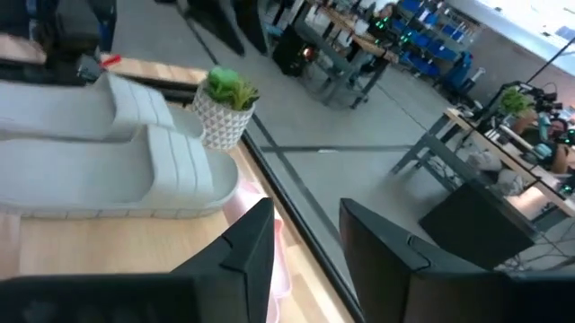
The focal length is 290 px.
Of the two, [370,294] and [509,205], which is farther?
[509,205]

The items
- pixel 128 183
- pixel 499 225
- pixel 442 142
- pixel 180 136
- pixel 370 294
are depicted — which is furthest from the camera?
pixel 442 142

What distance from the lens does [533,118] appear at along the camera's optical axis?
2.444 metres

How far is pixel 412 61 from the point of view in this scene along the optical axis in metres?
5.251

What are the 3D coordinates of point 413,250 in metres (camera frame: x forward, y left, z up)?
(0.068, -0.030, -0.022)

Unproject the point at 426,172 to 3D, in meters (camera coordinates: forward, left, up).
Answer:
(3.371, -1.619, -0.160)

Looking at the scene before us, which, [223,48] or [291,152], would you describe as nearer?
[291,152]

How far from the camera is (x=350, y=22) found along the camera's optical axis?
340.9cm

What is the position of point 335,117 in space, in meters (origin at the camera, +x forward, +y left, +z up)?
(3.504, -0.590, 0.500)

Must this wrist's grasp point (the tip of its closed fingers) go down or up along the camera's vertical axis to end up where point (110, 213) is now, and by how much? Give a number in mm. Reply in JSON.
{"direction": "down", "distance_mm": 35}

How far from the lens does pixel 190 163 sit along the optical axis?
33.2 cm

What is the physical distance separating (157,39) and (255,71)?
1.066 meters

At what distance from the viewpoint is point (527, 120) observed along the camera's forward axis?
2460 mm

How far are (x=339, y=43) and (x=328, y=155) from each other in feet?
5.544

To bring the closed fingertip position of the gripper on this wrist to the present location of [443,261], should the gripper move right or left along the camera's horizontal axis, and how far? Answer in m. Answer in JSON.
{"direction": "right", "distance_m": 0.024}

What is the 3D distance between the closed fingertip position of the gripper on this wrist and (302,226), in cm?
53.8

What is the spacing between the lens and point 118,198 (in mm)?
292

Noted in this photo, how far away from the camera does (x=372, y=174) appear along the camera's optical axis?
2.882 meters

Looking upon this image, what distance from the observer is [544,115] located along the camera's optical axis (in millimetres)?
2412

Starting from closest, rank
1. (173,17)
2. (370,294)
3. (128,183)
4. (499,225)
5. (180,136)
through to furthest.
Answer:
(370,294) → (128,183) → (180,136) → (499,225) → (173,17)

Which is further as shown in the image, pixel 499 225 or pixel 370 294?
pixel 499 225

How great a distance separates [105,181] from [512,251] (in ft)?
8.677

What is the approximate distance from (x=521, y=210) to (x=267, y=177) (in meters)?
2.722

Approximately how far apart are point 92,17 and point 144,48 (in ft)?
7.705

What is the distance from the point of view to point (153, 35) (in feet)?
9.275

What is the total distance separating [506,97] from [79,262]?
3047 mm

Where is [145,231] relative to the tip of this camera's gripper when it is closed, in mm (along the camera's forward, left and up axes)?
(196, 157, -58)
